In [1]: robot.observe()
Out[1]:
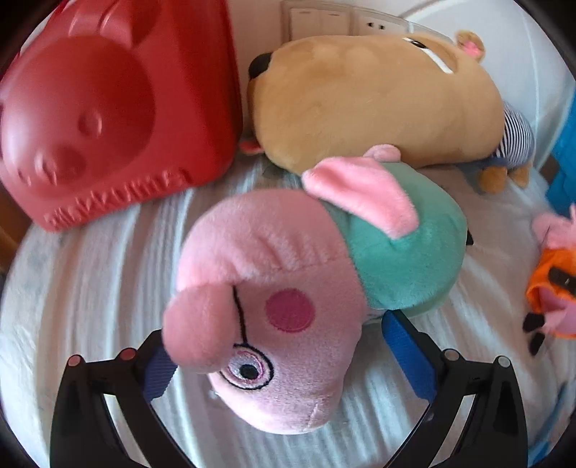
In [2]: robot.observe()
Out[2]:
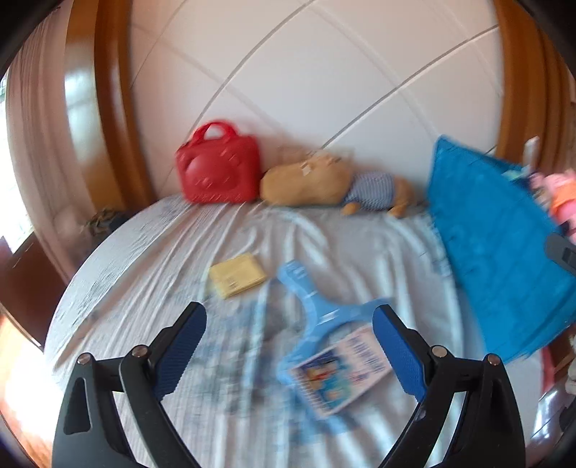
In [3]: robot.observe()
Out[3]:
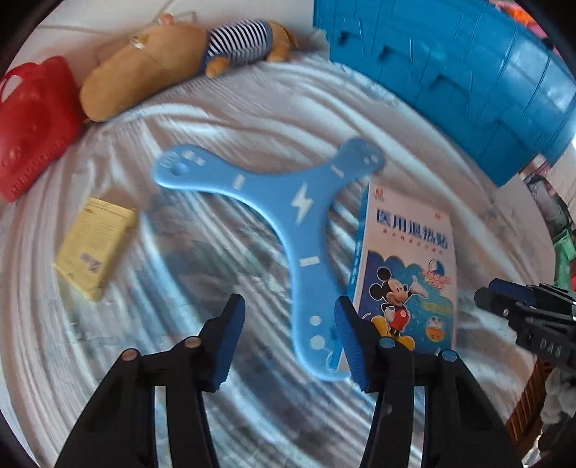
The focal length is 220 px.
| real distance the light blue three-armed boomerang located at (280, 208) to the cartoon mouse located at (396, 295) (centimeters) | 11.5 |
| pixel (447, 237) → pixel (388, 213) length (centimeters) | 6.9 |
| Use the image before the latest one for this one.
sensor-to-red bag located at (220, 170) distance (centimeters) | 64.5 |
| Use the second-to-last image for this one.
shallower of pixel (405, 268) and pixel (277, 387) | pixel (277, 387) |
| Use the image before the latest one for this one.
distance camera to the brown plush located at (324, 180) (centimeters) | 61.9 |
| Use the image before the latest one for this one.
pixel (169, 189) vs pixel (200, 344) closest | pixel (200, 344) |
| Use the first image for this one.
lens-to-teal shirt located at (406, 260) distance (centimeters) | 8.4 |
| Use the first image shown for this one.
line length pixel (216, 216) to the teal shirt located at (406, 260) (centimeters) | 8.3 |
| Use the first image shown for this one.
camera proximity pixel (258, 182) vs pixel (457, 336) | pixel (457, 336) |
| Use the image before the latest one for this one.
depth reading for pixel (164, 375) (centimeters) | 6.1 |
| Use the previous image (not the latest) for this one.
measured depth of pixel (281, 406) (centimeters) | 27.2 |
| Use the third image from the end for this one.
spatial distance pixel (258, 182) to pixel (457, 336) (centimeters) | 22.5 |
